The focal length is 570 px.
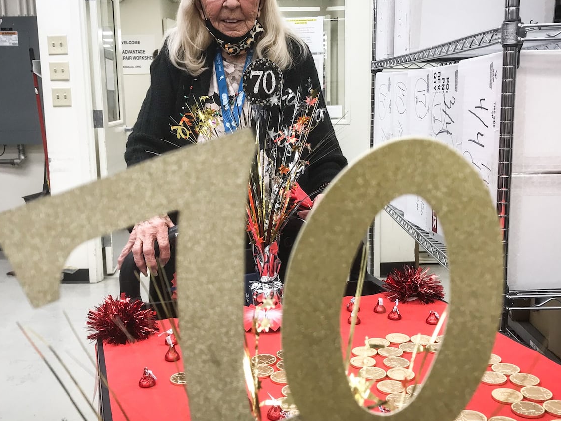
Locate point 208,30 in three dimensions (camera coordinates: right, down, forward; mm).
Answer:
(-228, -567, 1786)

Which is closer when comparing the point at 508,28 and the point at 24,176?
the point at 508,28

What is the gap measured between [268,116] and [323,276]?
3.33 feet

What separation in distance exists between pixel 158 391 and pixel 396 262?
3177 mm

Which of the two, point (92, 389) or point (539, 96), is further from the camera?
point (92, 389)

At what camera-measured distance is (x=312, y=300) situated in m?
0.47

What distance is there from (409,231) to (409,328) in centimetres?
68

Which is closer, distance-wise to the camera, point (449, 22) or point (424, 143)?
point (424, 143)

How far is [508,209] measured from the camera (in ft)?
4.13

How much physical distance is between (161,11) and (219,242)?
7204mm

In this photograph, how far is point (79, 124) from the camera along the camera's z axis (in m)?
3.63

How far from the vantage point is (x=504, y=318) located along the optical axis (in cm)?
140

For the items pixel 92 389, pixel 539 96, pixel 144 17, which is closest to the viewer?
pixel 539 96

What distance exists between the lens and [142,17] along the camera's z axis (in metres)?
7.05

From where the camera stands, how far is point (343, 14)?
3.48m

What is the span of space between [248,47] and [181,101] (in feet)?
0.89

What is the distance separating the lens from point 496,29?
1.20 m

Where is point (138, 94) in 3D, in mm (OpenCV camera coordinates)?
(-1559, -1280, 6222)

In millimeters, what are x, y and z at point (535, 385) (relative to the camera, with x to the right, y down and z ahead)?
(449, 309, 1009)

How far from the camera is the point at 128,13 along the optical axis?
275 inches

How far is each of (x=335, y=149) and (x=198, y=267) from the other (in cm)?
128

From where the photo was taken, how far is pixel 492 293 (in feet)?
1.69

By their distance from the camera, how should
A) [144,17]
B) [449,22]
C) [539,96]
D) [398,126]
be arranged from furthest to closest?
[144,17] > [398,126] > [449,22] > [539,96]
